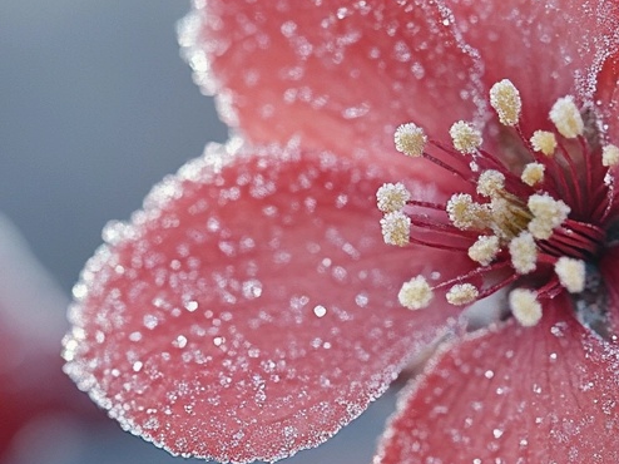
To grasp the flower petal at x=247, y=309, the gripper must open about 1.3 centimeters.
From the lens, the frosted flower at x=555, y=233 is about 7.9 centimeters away.
